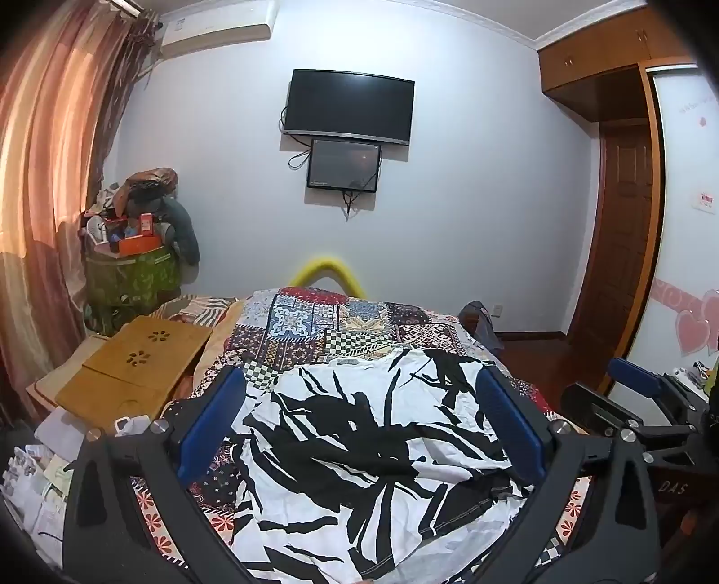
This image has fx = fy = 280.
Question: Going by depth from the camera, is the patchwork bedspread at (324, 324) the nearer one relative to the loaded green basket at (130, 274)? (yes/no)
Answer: yes

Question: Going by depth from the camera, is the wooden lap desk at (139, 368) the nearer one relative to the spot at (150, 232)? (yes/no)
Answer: yes

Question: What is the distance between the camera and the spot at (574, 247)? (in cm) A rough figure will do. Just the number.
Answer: 185

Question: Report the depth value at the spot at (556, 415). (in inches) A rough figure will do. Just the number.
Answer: 17

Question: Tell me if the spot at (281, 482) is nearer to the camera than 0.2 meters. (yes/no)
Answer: no

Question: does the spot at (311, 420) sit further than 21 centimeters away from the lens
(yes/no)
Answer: yes

